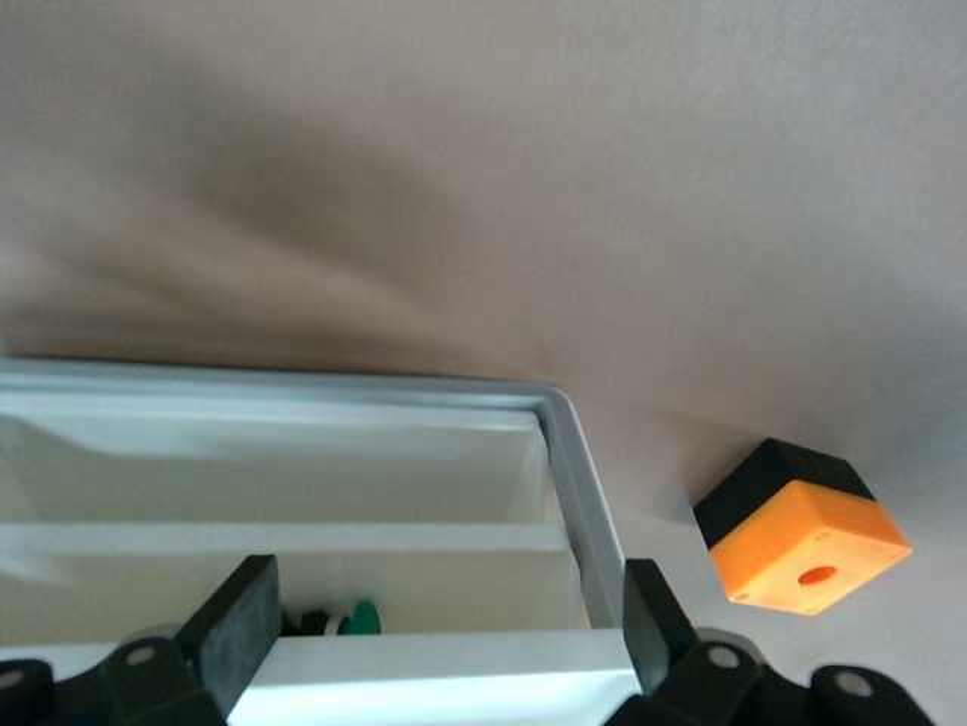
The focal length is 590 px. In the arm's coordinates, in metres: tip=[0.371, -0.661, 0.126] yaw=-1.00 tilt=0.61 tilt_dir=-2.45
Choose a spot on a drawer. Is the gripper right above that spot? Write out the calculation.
Drawer: pixel (454, 667)
Where the gripper would land: (438, 316)
Gap right in the image ≈ -0.001 m
Gap up in the image ≈ -0.026 m
Image right, in the arm's axes = (cos(yaw), sin(yaw)) = (cos(-1.00), sin(-1.00)) = (0.540, -0.841)
Image up, in the arm's axes = (-sin(yaw), cos(yaw)) = (0.841, 0.540)
Move = gap right × image right + gap up × image up = -0.001 × (0.540, -0.841) + (-0.026) × (0.841, 0.540) = (-0.022, -0.013) m
Goal = tip + move = (0.371, -0.661) + (-0.022, -0.013) = (0.349, -0.674) m
Length of the move = √((-0.022)² + (-0.013)²) = 0.026 m
Lined up (within 0.02 m)? 0.026 ≥ 0.02, so no
